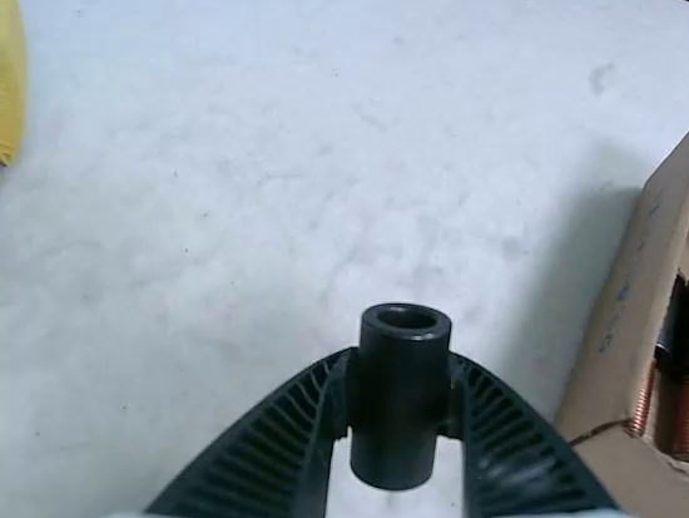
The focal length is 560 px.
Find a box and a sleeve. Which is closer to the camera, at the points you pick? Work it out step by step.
Box: pixel (652, 306), depth: about 17.4 cm
Sleeve: pixel (401, 417), depth: about 12.1 cm
Compare the depths: 12.1 < 17.4
Answer: sleeve
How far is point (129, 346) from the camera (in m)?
0.179
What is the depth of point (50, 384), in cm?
16.8
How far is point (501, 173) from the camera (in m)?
0.254
